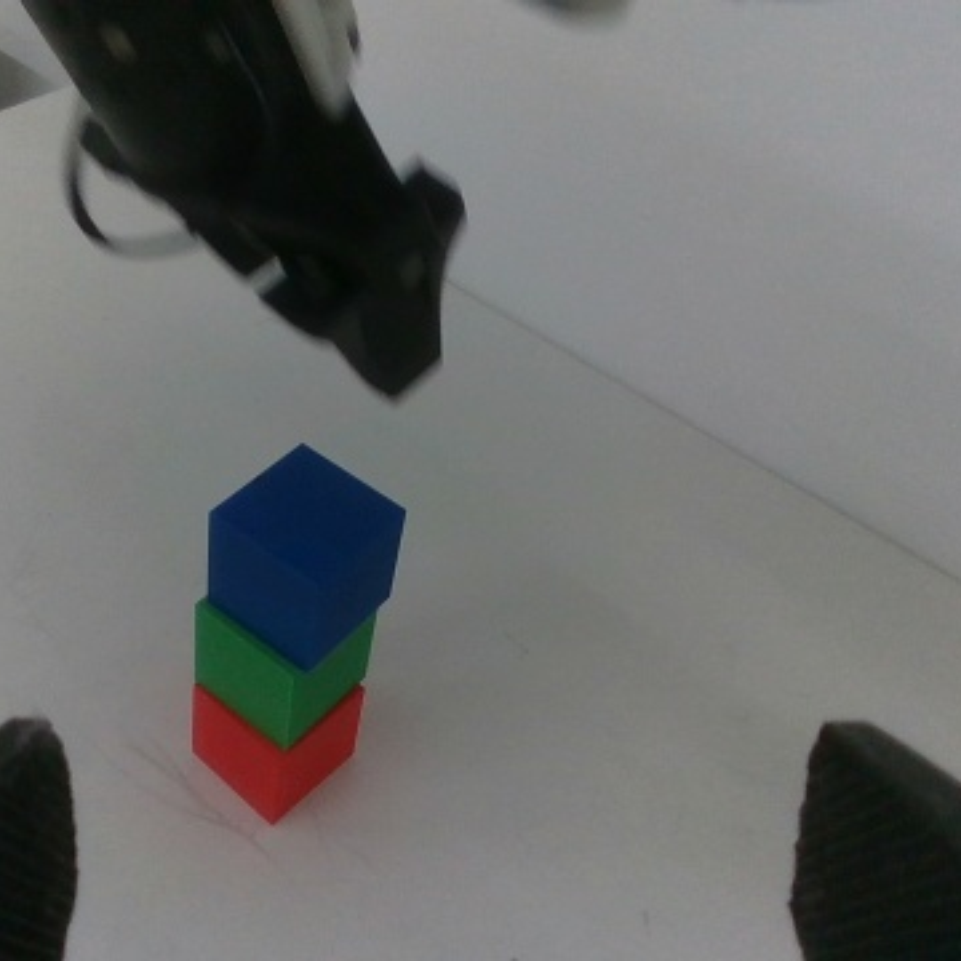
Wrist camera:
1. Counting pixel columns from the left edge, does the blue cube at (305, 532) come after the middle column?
no
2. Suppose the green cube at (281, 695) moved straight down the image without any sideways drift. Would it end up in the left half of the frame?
yes
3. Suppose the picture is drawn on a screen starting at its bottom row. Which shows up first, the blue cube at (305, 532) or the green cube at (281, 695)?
the green cube
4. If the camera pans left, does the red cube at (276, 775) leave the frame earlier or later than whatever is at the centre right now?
later
